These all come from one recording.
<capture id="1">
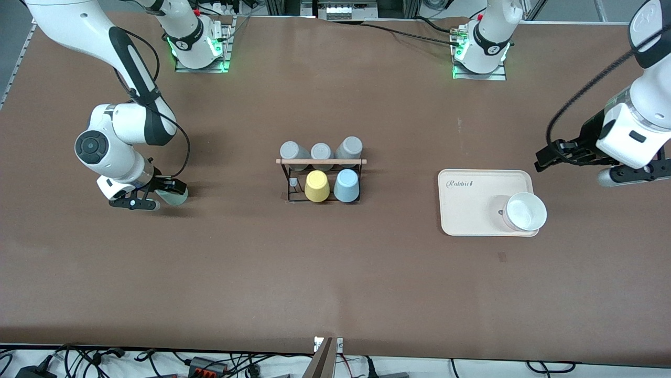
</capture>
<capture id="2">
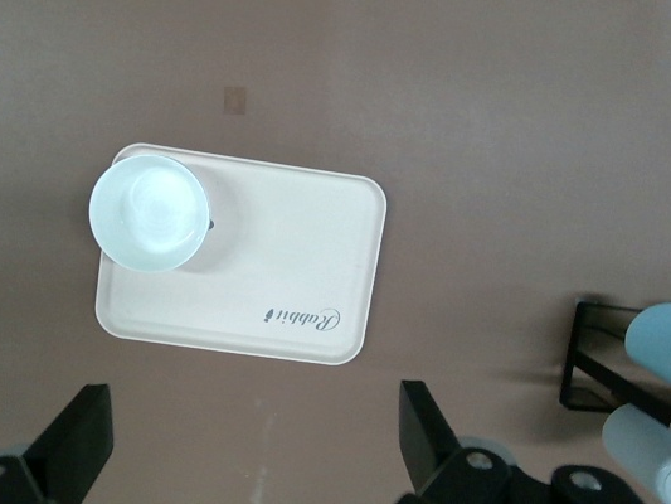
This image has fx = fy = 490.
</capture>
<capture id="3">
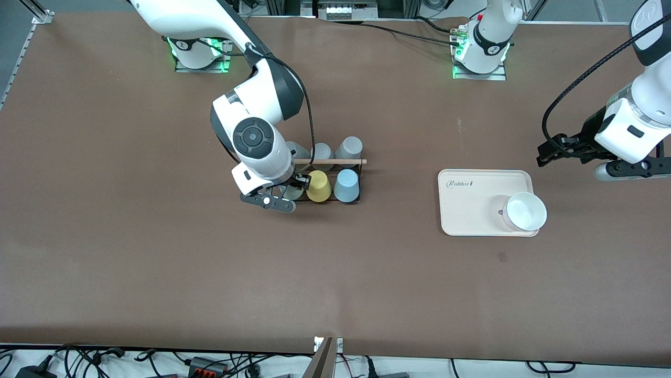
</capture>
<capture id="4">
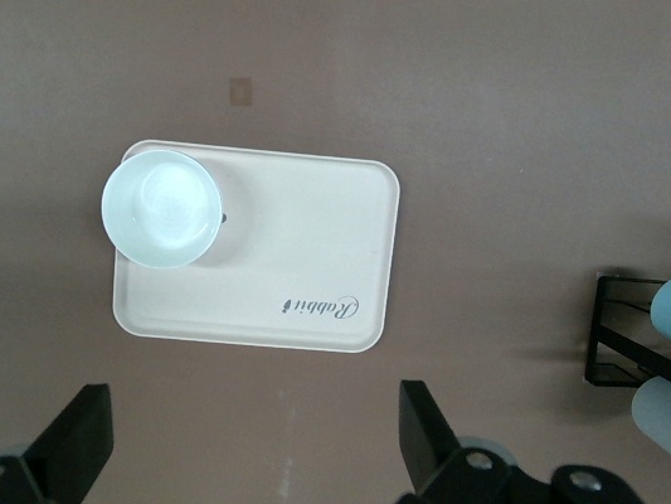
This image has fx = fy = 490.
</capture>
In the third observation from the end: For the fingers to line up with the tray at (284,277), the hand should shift 0.6 centimetres right.
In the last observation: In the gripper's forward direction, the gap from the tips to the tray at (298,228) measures 38.9 centimetres.
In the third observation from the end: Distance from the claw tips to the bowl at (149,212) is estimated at 39.3 centimetres.
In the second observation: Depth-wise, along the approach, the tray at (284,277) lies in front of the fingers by 39.4 centimetres.
